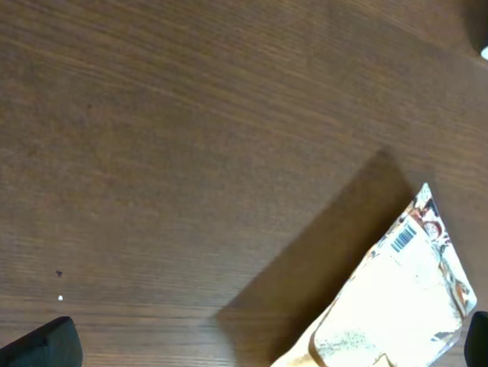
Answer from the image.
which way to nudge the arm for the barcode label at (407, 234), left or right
My answer: right.

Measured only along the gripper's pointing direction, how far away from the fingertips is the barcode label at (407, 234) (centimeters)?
20.6 centimeters from the fingertips.

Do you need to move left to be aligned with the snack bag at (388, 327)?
Nope

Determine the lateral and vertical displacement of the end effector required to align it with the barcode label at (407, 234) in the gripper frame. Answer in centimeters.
It's 10.9 centimeters to the right and 9.7 centimeters down in the gripper's frame.

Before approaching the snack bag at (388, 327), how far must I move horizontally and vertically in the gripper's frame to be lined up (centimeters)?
The in-plane displacement from the gripper axis to the snack bag at (388, 327) amounts to 9.3 centimeters to the right and 16.5 centimeters down.

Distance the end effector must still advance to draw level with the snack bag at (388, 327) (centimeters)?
17.1 centimeters from the fingertips.

